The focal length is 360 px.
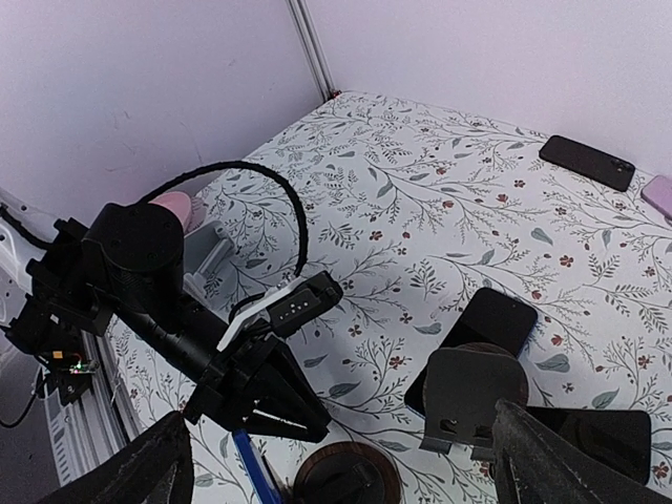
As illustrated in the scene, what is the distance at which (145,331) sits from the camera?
0.248 m

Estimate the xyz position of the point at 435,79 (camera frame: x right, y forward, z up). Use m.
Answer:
(0.181, 0.595, 0.315)

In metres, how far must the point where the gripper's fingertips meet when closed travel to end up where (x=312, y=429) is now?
0.191

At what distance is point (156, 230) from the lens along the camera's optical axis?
214mm

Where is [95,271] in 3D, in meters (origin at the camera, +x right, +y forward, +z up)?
(-0.170, 0.212, -0.015)

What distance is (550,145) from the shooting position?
0.464 m

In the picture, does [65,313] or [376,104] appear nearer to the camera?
[65,313]

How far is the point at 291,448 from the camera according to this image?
0.979 feet

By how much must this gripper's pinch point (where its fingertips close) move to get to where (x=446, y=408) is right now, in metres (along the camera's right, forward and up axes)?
(0.081, 0.150, -0.068)

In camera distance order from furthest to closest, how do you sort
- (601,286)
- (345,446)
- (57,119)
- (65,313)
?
(57,119) > (601,286) > (345,446) > (65,313)

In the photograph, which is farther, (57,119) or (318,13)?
(318,13)

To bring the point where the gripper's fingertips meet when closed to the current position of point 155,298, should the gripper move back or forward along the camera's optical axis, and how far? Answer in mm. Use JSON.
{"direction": "forward", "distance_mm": 124}

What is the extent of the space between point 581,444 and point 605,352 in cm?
9.6

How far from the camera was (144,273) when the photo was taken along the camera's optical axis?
7.67 inches

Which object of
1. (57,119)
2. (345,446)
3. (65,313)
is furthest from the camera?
(57,119)

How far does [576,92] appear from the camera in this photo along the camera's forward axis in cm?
40.4

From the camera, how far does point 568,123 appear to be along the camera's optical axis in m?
0.449

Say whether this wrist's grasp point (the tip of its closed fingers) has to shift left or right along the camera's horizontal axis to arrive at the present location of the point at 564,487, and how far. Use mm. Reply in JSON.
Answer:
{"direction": "right", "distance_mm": 48}

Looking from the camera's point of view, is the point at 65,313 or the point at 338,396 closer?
the point at 65,313

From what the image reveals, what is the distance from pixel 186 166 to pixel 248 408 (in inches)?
23.73

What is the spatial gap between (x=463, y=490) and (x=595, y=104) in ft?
1.676

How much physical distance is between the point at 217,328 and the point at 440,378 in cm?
17.2

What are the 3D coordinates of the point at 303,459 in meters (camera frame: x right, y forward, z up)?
(-0.030, 0.288, -0.192)

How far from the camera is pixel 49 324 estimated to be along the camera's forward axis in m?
0.425

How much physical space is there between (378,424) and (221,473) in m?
0.165

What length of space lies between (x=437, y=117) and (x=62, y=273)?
0.613m

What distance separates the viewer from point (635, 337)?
10.16 inches
